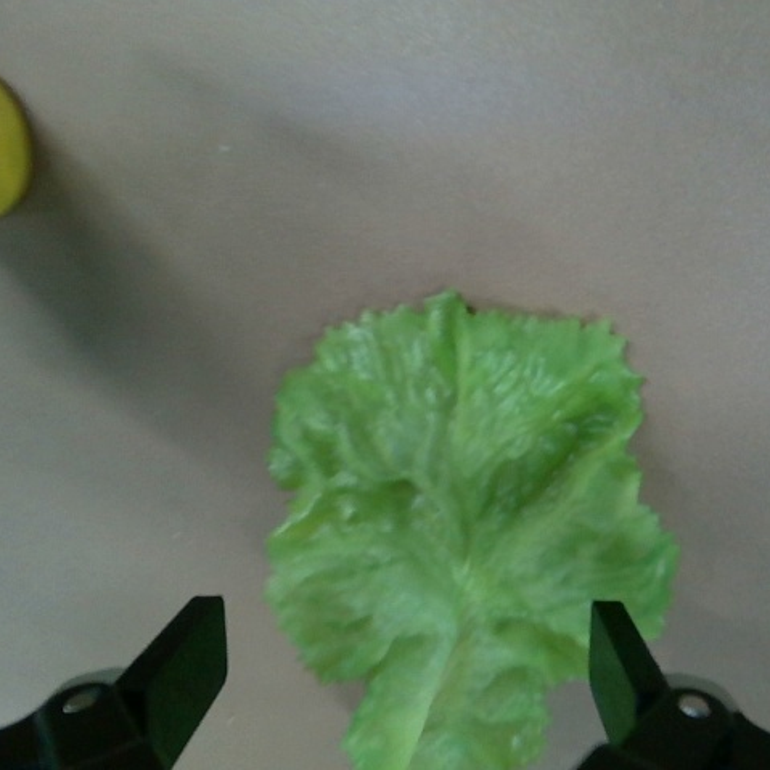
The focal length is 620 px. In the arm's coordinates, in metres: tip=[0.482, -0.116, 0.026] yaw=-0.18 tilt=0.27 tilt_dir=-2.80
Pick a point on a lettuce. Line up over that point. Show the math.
Lettuce: pixel (466, 508)
Where the gripper would land: (428, 581)
Offset right in the image ≈ 0.011 m
Offset up in the image ≈ 0.023 m
Image right, in the arm's axes = (cos(yaw), sin(yaw)) = (cos(-0.18), sin(-0.18)) = (0.984, -0.179)
Image up, in the arm's axes = (-sin(yaw), cos(yaw)) = (0.179, 0.984)
Move = offset right × image right + offset up × image up = 0.011 × (0.984, -0.179) + 0.023 × (0.179, 0.984) = (0.015, 0.021) m
Goal = tip + move = (0.482, -0.116) + (0.015, 0.021) = (0.497, -0.095) m
Distance to move = √(0.015² + 0.021²) = 0.026 m
Already lined up (within 0.02 m)? 0.026 ≥ 0.02, so no
